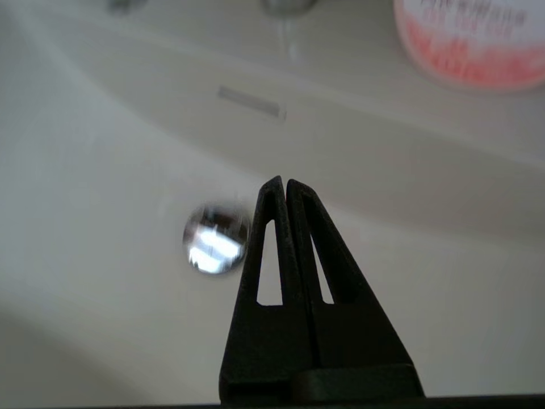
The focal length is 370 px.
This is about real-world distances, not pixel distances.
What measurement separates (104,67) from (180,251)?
0.698 feet

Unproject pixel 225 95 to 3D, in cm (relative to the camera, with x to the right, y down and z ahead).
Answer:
(-4.2, -9.7, 32.5)

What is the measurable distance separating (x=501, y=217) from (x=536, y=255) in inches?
1.37

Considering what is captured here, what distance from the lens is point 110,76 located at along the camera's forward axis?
1.279ft

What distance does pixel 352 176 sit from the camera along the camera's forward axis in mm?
311

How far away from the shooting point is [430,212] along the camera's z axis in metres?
0.28

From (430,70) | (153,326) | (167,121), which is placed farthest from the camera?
(167,121)

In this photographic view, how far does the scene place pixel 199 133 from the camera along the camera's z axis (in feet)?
1.27

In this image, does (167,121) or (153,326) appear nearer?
(153,326)

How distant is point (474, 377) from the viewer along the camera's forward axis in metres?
0.25

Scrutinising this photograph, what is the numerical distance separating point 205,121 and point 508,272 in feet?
0.96

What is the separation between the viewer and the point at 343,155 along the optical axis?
11.88 inches

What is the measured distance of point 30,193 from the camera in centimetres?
39.7

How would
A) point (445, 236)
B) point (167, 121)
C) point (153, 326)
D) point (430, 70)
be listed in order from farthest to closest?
point (167, 121) → point (153, 326) → point (445, 236) → point (430, 70)

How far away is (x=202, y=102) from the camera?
348 mm

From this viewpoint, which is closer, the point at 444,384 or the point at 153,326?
the point at 444,384

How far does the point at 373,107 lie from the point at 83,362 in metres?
0.34

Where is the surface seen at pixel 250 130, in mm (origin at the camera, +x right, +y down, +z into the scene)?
(-22, -69, 344)

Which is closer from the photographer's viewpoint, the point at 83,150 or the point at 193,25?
the point at 193,25

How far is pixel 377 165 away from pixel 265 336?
23.5cm

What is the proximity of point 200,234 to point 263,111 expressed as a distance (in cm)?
13.6

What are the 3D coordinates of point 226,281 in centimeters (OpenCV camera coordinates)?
(-4.5, 7.4, 34.8)

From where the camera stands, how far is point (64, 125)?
1.367 ft
